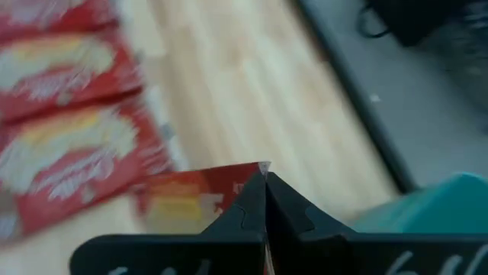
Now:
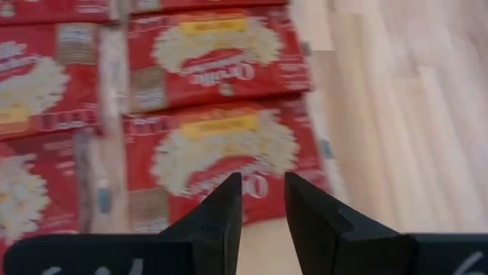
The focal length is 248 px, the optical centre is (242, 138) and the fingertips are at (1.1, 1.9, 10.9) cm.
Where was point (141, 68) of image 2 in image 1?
out of view
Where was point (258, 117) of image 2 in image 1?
[97, 116]
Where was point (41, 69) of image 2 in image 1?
out of view
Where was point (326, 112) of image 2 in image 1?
[166, 102]
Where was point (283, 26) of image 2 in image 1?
[114, 43]
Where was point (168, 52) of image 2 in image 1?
out of view
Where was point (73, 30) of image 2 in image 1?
out of view
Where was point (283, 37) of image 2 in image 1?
[114, 51]
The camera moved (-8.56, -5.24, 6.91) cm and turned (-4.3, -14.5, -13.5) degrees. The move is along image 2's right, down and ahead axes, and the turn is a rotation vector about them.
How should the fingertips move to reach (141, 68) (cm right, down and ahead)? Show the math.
Match in image 1: out of view, so can't triangulate
Estimated depth ≈ 21.3 cm
Right of the camera ≈ -8.8 cm
Down from the camera ≈ -6.1 cm
Offset = (right, down, depth) - fingertips = (-8.8, -6.1, 21.3) - (1.1, 1.9, 10.9) = (-9.9, -8.0, 10.4) cm
If I closed now, would that point be between the fingertips? no
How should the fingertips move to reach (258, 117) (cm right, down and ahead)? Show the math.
Match in image 1: (97, 116)
Lens distortion: small
Corrected for the turn = (97, 116) rotated by (4.3, 14.5, 13.5) degrees = (180, 77)
Shift in x = 180 - 258 = -78 px
Pixels from centre = 180 - 242 = -62 px
Depth = (focal length · move right - pixels from centre · move ahead) / shift = (248 · (-8.56) - (-62) · 6.91) / (-78) = (-2122.88 - (-428.42)) / (-78) = -1694.46 / (-78) = 21.7 cm
Right of the camera = (x - centre x) · depth / focal length = (258 - 242) · 21.7 / 248 = 1.4 cm
Down from the camera = (y - centre y) · depth / focal length = (117 - 138) · 21.7 / 248 = -1.8 cm
Offset = (right, down, depth) - fingertips = (1.4, -1.8, 21.7) - (1.1, 1.9, 10.9) = (0.3, -3.7, 10.8) cm
If I closed now, would that point be between the fingertips? no
